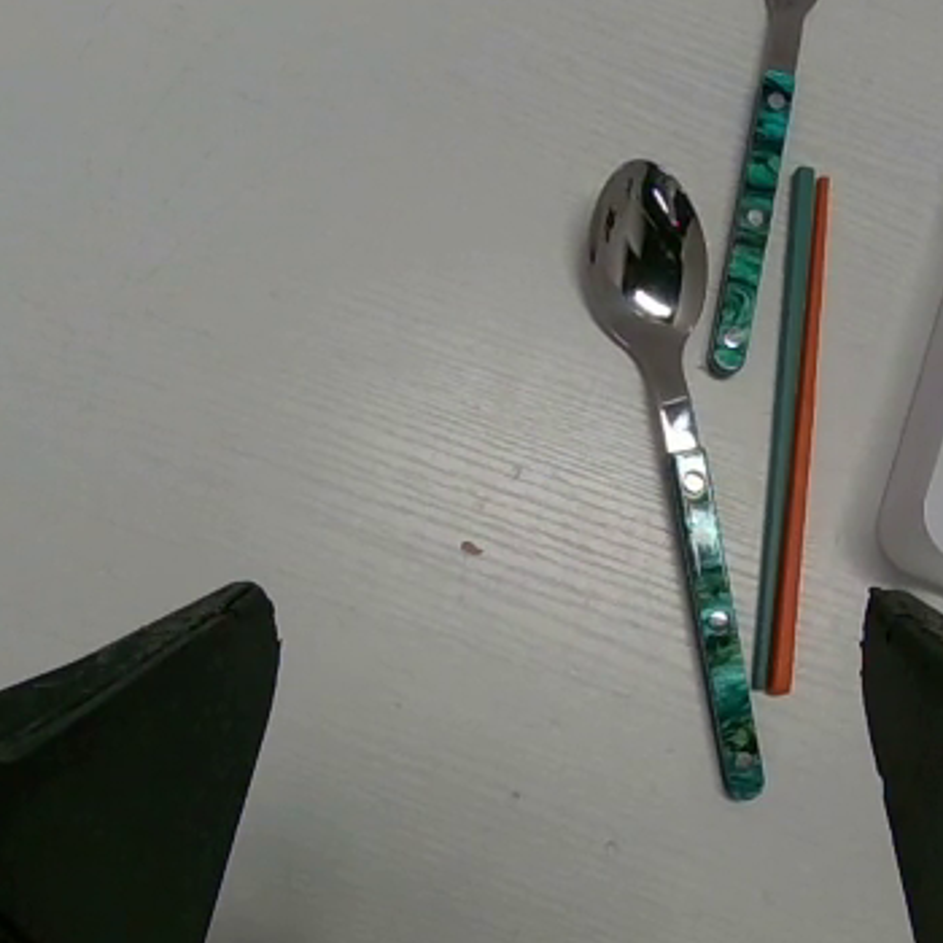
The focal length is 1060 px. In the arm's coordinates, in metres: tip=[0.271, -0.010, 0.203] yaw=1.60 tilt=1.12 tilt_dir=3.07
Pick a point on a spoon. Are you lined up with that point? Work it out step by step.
Spoon: pixel (685, 480)
Spot straight below the gripper: (461, 674)
Offset right in the image ≈ 0.071 m
Offset up in the image ≈ 0.065 m
Image right, in the arm's axes = (cos(yaw), sin(yaw)) = (cos(1.60), sin(1.60)) = (-0.029, 1.000)
Image up, in the arm's axes = (-sin(yaw), cos(yaw)) = (-1.000, -0.029)
Move = offset right × image right + offset up × image up = 0.071 × (-0.029, 1.000) + 0.065 × (-1.000, -0.029) = (-0.067, 0.069) m
New position = tip + move = (0.271, -0.010) + (-0.067, 0.069) = (0.204, 0.059) m
Distance to move = √((-0.067)² + 0.069²) = 0.096 m
Lined up (within 0.02 m)? 0.096 ≥ 0.02, so no
